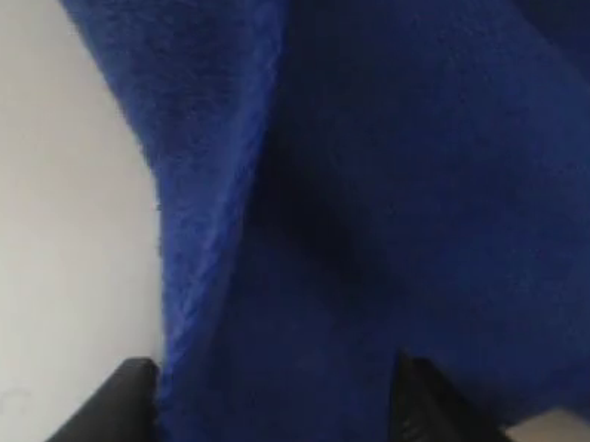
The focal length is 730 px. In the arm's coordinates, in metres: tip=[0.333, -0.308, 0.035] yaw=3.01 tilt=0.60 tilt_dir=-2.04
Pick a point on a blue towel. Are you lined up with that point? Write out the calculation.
Blue towel: pixel (438, 122)
Spot straight below the gripper: (263, 407)
Gap right in the image ~ 0.027 m
Gap up in the image ~ 0.049 m
Image right, in the arm's axes = (cos(yaw), sin(yaw)) = (cos(3.01), sin(3.01)) = (-0.991, 0.131)
Image up, in the arm's axes = (-sin(yaw), cos(yaw)) = (-0.131, -0.991)
Move = gap right * image right + gap up * image up = 0.027 * (-0.991, 0.131) + 0.049 * (-0.131, -0.991) = (-0.033, -0.045) m
Goal = tip + move = (0.333, -0.308) + (-0.033, -0.045) = (0.300, -0.353) m
Length of the move = sqrt((-0.033)**2 + (-0.045)**2) = 0.056 m
Lined up (within 0.02 m)? 0.056 >= 0.02, so no
